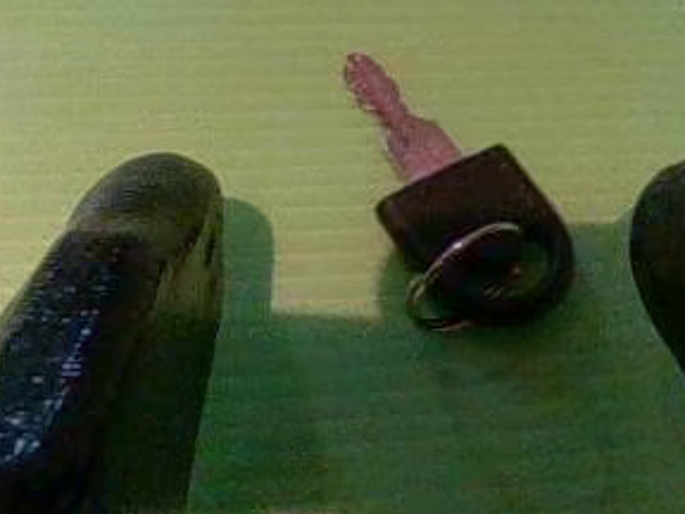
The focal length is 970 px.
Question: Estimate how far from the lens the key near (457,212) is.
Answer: Somewhere near 11.5 cm.

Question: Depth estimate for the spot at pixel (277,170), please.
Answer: I'd estimate 12.1 cm.

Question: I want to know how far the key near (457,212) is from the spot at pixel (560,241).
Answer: Close to 1.2 cm.

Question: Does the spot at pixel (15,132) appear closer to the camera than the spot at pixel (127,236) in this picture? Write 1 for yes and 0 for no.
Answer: 0

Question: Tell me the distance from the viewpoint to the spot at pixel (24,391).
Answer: The camera is 6.3 cm from the spot at pixel (24,391).

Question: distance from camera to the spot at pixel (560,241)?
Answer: I'd estimate 11.3 cm.

